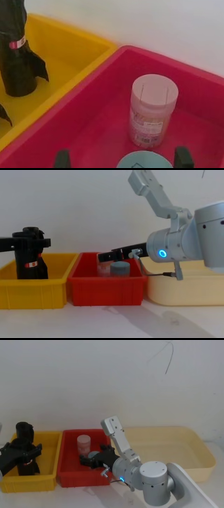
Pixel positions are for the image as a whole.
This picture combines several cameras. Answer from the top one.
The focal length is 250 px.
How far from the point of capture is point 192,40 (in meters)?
0.313

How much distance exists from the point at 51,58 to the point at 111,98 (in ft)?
0.457

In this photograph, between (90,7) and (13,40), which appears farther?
(90,7)

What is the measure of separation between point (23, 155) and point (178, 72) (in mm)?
207

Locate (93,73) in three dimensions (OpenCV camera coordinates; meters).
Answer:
(-0.022, -0.012, 0.304)

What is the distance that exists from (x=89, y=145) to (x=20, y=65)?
0.457 ft

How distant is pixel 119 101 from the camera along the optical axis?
0.360m

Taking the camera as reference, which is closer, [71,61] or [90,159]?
[90,159]

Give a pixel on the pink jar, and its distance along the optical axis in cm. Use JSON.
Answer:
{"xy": [152, 111], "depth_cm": 25.6}

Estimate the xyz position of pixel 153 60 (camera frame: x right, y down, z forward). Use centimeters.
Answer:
(5.5, -3.1, 33.2)

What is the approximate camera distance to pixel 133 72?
1.174 feet

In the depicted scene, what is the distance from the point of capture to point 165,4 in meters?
0.307

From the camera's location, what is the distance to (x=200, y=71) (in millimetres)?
316

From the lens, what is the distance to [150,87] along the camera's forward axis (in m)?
0.268

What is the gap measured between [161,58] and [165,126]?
97 millimetres

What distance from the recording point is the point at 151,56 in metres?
0.335

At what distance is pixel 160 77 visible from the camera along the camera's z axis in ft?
0.922

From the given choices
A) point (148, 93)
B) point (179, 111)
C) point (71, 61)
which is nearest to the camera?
point (148, 93)
